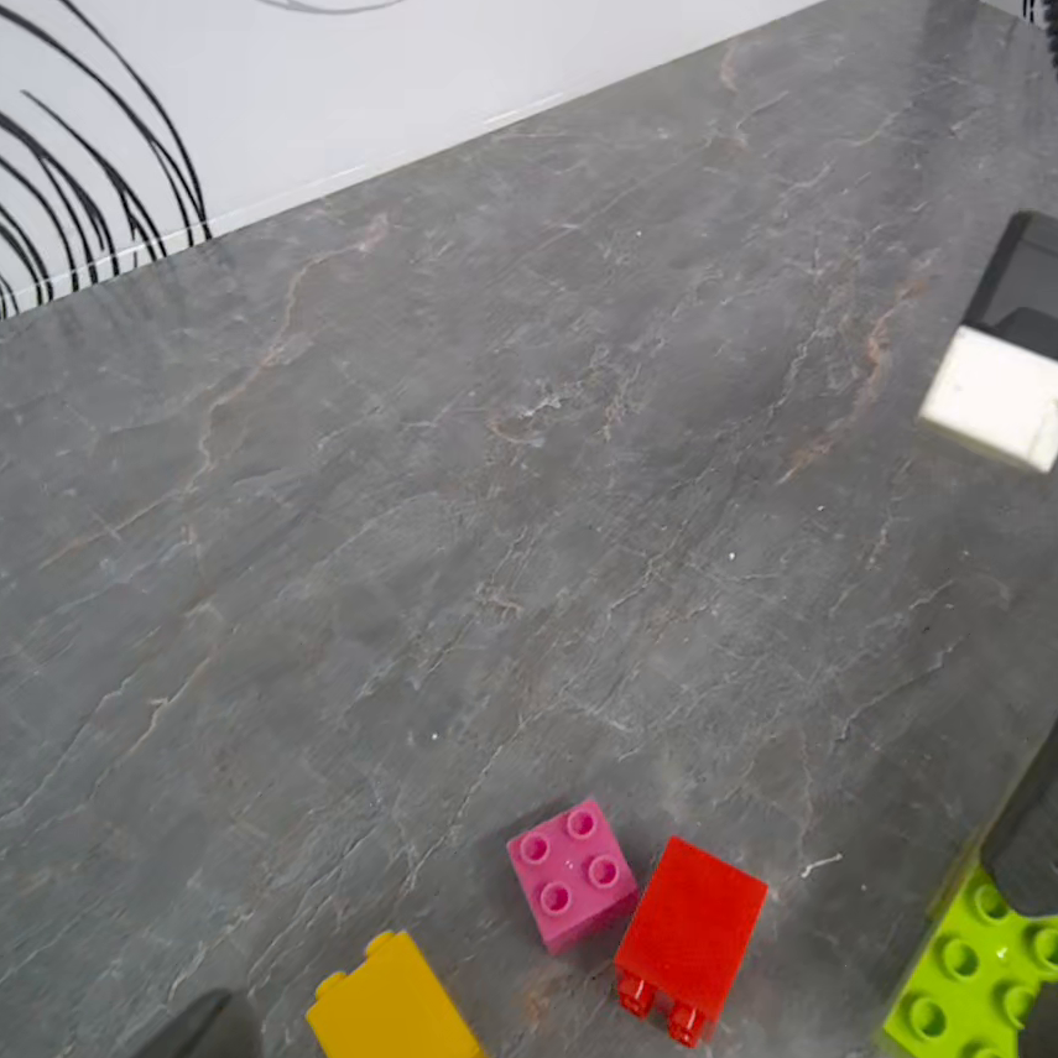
Sweeping across the picture rightward, which of the yellow brick at (399, 1040) or the pink brick at (569, 873) gets touched last? -> the pink brick
Would the red brick at (693, 937) have to move rightward in the image to sit directly above or below the yellow brick at (399, 1040)? -> no
Want the red brick at (693, 937) farther from the image centre? Push it from which side, left or right? -> left
Scanning this photo from bottom to top, which do you reach first, the yellow brick at (399, 1040) or the pink brick at (569, 873)? -> the yellow brick
